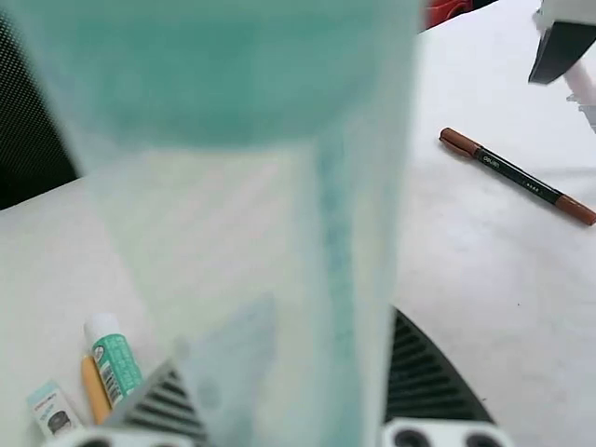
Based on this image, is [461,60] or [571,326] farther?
[461,60]

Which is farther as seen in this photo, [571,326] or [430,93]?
[430,93]

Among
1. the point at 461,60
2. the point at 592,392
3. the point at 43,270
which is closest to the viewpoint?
the point at 592,392

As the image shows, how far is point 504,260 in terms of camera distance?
25.4 centimetres

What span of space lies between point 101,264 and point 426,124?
0.288 metres

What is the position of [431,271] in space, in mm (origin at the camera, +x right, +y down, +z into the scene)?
(81, 29, 257)

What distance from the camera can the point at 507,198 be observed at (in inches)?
11.47

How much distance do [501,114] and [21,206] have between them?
0.426m

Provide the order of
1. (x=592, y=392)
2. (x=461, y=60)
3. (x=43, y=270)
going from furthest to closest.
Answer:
(x=461, y=60)
(x=43, y=270)
(x=592, y=392)

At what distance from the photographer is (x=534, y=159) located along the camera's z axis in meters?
0.316

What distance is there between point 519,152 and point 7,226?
416 mm

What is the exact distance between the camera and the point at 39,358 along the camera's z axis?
0.814 feet

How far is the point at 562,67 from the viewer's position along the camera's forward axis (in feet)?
0.744

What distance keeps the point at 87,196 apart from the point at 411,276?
0.281 metres

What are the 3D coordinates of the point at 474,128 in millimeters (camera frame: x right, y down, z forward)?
(149, -81, 358)

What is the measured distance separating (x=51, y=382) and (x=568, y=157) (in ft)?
1.189

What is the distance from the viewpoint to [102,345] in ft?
0.738

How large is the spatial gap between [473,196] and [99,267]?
26.9 centimetres

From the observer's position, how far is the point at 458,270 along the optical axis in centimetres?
25.5

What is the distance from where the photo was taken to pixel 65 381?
0.233 m

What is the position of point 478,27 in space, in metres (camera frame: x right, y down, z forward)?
(0.216, -0.236, 0.508)

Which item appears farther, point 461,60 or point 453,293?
point 461,60

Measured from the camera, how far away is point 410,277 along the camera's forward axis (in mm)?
256
